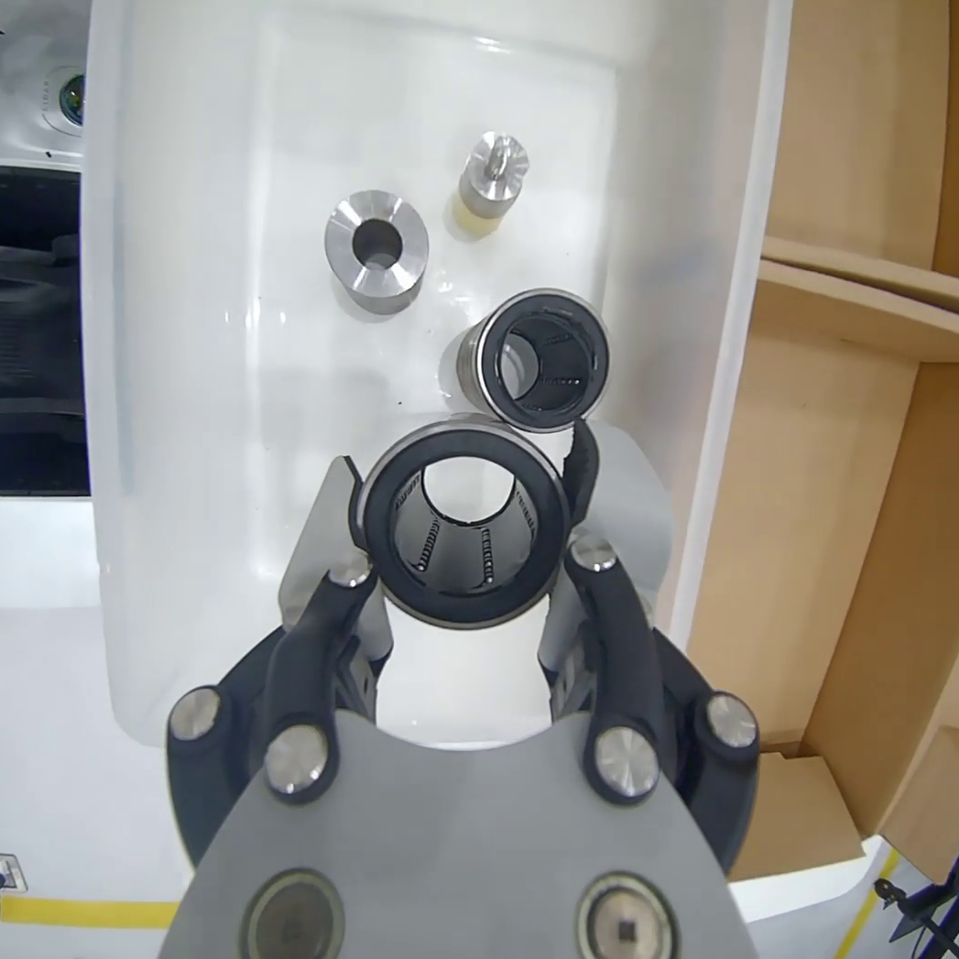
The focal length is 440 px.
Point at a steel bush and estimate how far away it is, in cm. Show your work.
Pixel: (376, 250)
Opposite edges: (334, 273), (425, 227)
Size in the image = √((425 - 334)² + (273 - 227)²) = 102 px
Physical size ≈ 3.7 cm
Distance = focal length × physical size / size in the image = 440 × 3.7 / 102 = 16.0 cm
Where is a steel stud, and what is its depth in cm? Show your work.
Pixel: (494, 181)
Opposite edges: (465, 164), (521, 187)
Size in the image = √((521 - 465)² + (187 - 164)²) = 61 px
Physical size ≈ 2.3 cm
Distance = focal length × physical size / size in the image = 440 × 2.3 / 61 = 16.6 cm
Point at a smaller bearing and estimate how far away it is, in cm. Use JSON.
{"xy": [543, 368], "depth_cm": 20.1}
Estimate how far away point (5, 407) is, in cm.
44.4
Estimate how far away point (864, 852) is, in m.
0.26
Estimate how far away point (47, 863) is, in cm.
53.4
